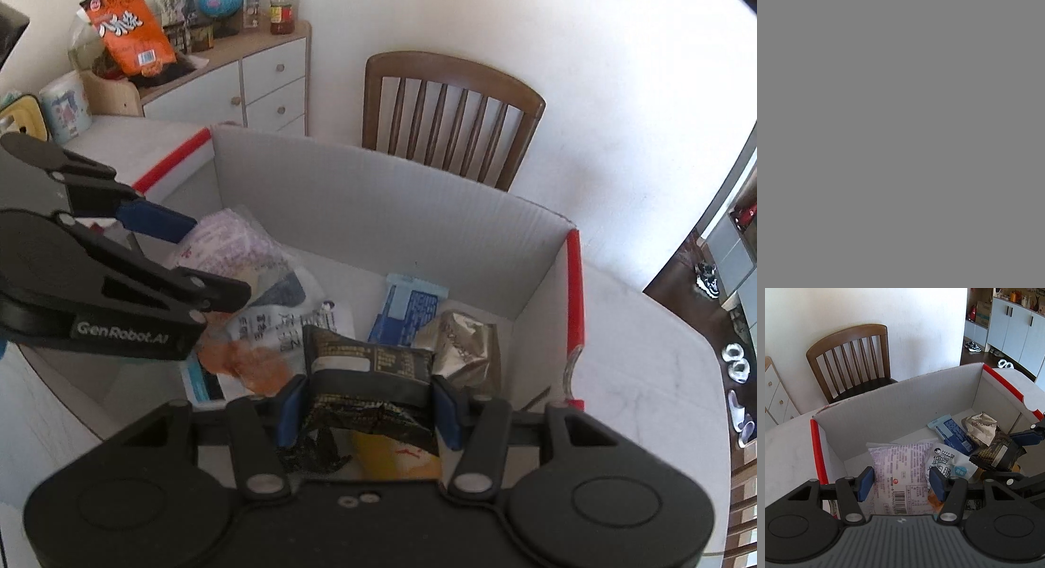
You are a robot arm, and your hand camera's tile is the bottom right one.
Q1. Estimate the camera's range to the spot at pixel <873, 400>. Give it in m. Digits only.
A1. 0.199

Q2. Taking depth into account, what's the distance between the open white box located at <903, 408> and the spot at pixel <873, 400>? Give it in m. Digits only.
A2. 0.051

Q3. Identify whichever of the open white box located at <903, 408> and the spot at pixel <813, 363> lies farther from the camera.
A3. spot at pixel <813, 363>

